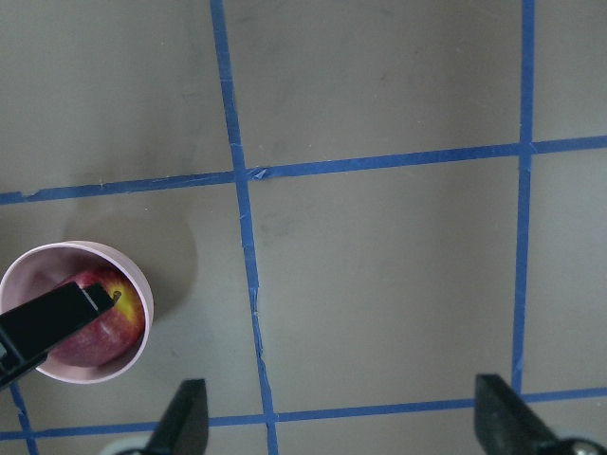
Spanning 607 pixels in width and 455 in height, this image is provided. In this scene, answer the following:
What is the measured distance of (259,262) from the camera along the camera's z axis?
1.276 ft

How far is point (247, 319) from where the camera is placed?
0.404 m

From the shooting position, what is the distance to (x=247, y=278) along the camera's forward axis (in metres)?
0.393

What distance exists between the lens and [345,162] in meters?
0.365

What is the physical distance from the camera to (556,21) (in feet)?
1.099

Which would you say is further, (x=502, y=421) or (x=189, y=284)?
(x=189, y=284)

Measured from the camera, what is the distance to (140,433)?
437mm

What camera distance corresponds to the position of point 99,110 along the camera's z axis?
35.7 cm

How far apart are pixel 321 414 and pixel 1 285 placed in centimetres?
30.0

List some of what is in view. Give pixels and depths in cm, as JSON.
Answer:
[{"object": "bowl", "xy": [28, 262], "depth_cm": 34.5}, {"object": "apple", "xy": [115, 322], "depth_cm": 33.3}]

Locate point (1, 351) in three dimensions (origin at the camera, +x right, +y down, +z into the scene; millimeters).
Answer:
(-156, 63, 225)

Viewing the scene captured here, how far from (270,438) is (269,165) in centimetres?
27.1

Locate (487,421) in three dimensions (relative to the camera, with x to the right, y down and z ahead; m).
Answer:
(0.056, 0.060, 0.136)

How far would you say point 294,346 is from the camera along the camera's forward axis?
1.345ft

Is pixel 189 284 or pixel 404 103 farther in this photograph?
pixel 189 284

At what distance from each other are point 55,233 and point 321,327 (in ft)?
0.819

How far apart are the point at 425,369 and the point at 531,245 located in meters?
0.148

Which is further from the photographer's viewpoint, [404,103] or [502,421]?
[404,103]
